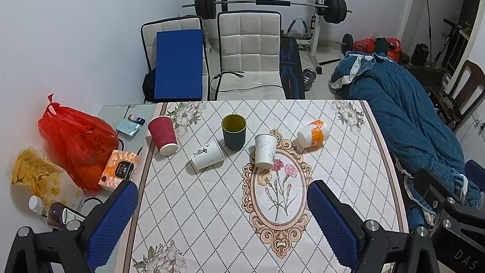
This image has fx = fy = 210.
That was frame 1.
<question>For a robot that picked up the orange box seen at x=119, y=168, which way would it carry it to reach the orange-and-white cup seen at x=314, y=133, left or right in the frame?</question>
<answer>Right.</answer>
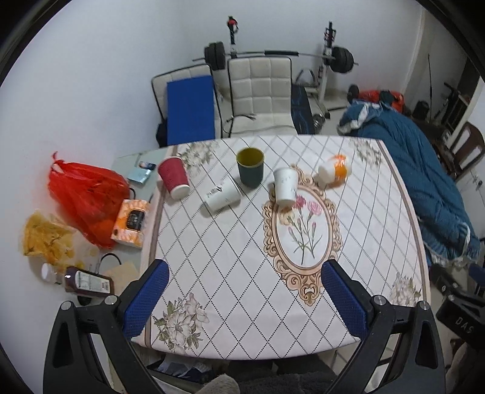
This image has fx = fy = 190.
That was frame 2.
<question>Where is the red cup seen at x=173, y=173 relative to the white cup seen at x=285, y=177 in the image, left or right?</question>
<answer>Left.</answer>
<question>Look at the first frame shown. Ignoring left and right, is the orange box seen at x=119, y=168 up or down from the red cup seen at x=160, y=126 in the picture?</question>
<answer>Down.</answer>
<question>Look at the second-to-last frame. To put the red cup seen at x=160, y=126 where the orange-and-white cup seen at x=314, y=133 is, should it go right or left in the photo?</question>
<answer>Right.</answer>
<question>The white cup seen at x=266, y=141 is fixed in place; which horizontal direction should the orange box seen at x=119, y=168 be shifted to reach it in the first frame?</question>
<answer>Right.</answer>
